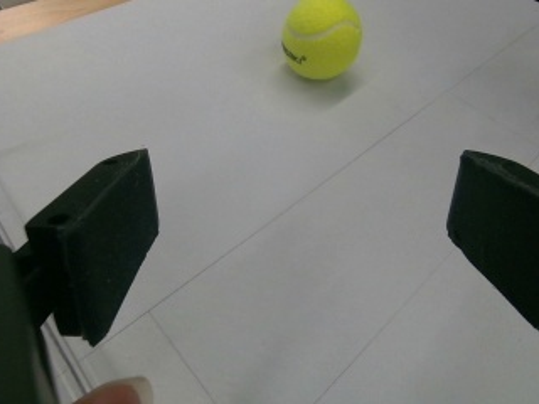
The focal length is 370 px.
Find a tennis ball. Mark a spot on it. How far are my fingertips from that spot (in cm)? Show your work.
Where the fingertips would meet: at (295, 186), depth: about 10.8 cm
Tennis ball: at (322, 24), depth: about 27.4 cm
Forward = object depth - fingertip depth = 27.4 - 10.8 = 16.6 cm
Right of the fingertips: about 2.7 cm
Down from the fingertips: about -12.9 cm
Total distance = sqrt(forward^2 + right^2 + down^2) = sqrt(16.6^2 + 2.7^2 + (-12.9)^2) = 21.2 cm
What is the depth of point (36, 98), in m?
0.29
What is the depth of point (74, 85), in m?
0.30
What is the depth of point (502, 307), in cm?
21.4
